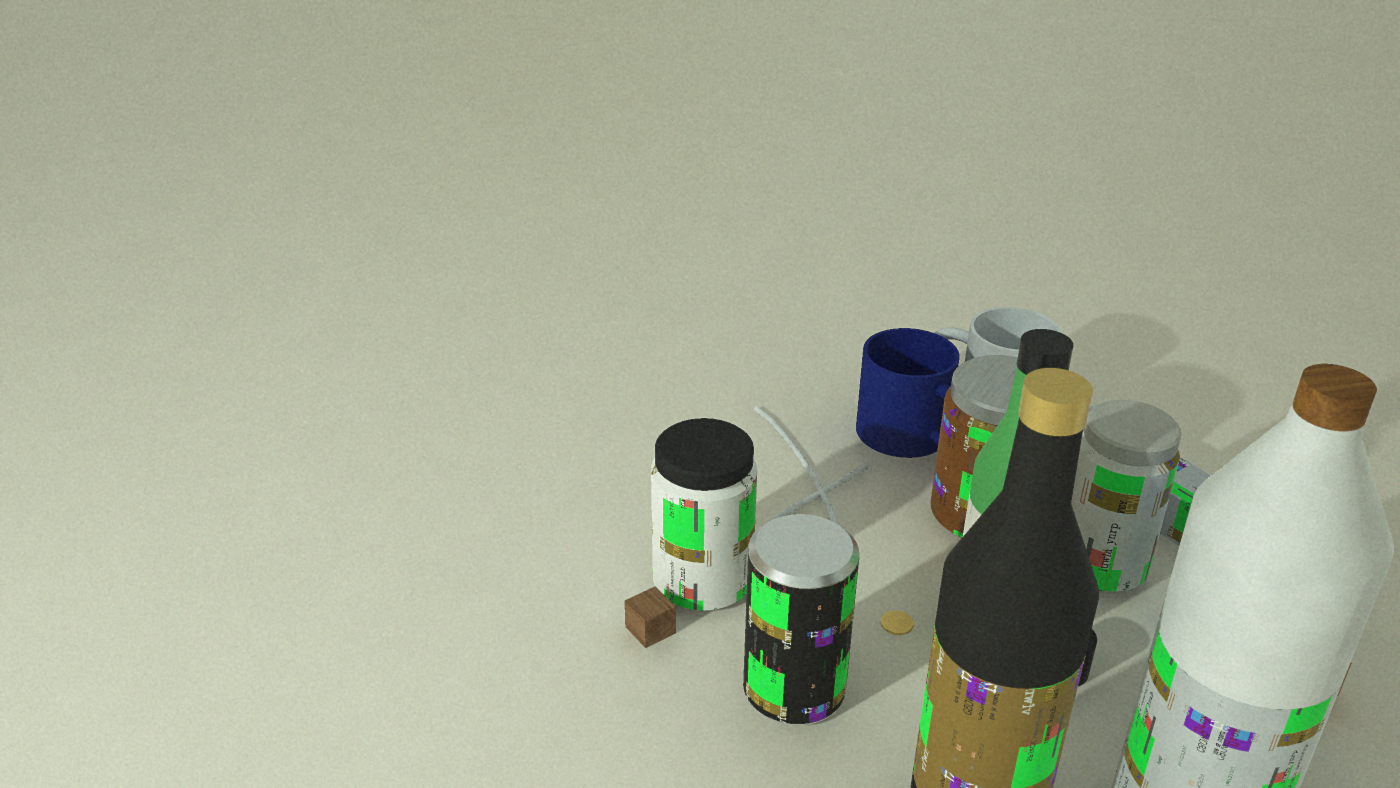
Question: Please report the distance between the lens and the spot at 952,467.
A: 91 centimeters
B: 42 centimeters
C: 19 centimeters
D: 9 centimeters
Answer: A

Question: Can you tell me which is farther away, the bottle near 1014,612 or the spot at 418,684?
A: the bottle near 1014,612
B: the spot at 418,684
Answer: B

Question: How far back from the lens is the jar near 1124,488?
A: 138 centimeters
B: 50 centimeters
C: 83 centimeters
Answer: C

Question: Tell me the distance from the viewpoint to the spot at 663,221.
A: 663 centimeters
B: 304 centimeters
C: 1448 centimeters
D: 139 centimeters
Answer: D

